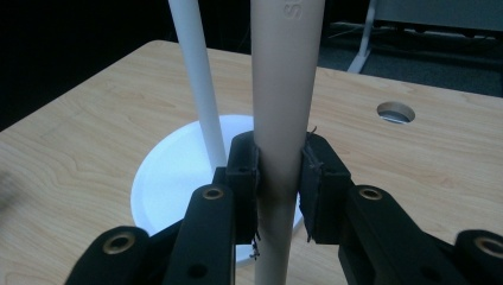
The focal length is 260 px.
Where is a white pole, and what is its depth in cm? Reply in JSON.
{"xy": [180, 13], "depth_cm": 17.3}
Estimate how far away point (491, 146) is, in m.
0.305
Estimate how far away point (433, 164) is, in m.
0.296
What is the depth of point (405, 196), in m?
0.271
